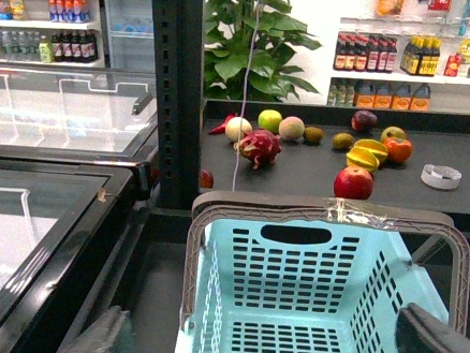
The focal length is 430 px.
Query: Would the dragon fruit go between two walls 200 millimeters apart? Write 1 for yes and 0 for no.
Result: 1
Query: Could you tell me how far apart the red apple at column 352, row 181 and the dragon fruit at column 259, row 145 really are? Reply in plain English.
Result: About 284 millimeters.
